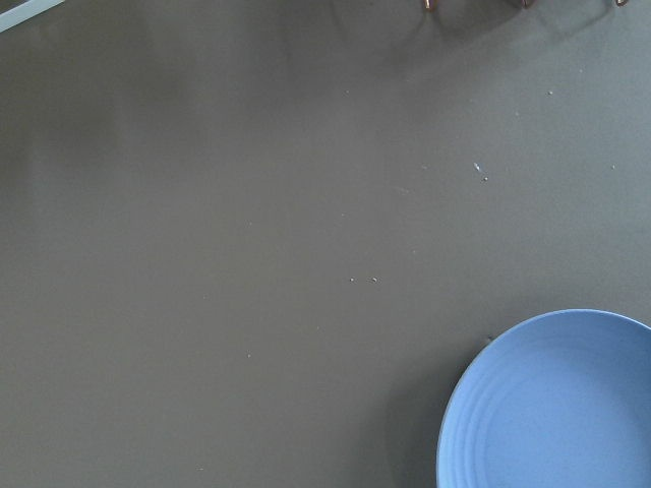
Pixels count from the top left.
<question>What's the camera's distance to the spot at (265, 43) in meters? Format: JSON</question>
<answer>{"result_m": 0.387}</answer>
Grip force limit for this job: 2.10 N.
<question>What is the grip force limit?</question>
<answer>2.10 N</answer>
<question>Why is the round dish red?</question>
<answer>The round dish is blue, not red.</answer>
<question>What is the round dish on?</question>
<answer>On the flat grey surface</answer>
<question>Quick one: depth of the blue plate seen at (553, 408) in meters? Format: JSON</question>
<answer>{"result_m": 0.363}</answer>
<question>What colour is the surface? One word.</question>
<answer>Grey</answer>
<question>Tell me the distance from the viewpoint to the spot at (176, 87). I need it in meters. Format: JSON</question>
<answer>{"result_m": 0.375}</answer>
